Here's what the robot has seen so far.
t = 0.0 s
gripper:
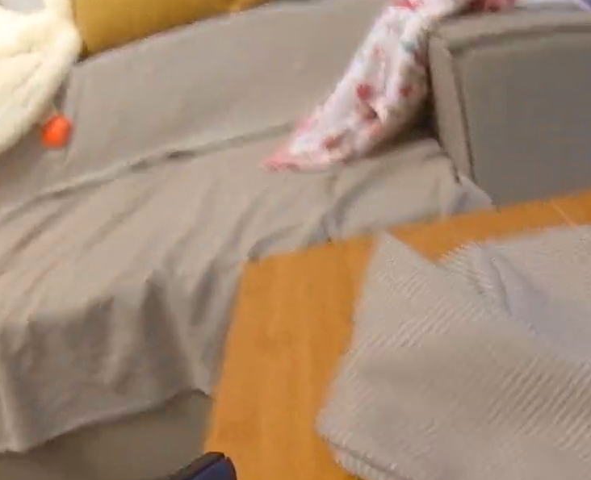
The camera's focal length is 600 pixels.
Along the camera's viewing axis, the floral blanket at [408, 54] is 87.3 cm out.
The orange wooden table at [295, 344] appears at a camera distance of 38.8 cm.
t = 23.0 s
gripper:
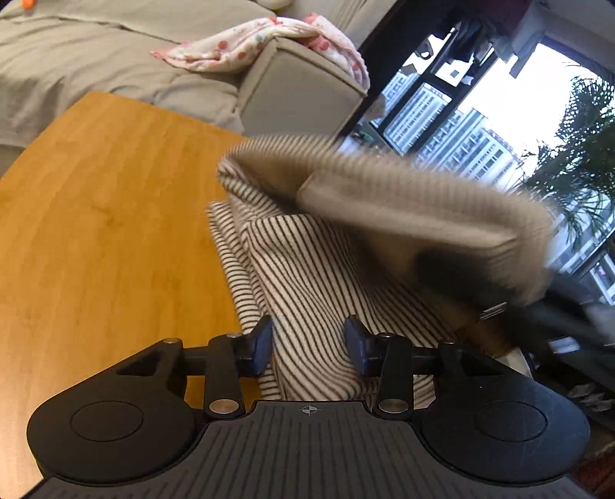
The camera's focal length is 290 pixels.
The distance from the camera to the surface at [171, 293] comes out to 16.6 cm.
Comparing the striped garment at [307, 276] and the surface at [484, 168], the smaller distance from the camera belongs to the striped garment at [307, 276].
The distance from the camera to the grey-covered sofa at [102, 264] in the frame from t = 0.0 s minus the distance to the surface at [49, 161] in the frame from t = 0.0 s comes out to -49.8 cm.
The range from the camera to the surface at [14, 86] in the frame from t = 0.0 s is 131.8 cm.
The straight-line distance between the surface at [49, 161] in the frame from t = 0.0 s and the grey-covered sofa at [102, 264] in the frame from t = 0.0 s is 62.7 cm.
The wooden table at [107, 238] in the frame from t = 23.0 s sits 15.9 cm from the camera.
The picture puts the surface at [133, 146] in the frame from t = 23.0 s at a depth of 22.8 cm.
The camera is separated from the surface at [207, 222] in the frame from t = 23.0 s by 22.4 cm.
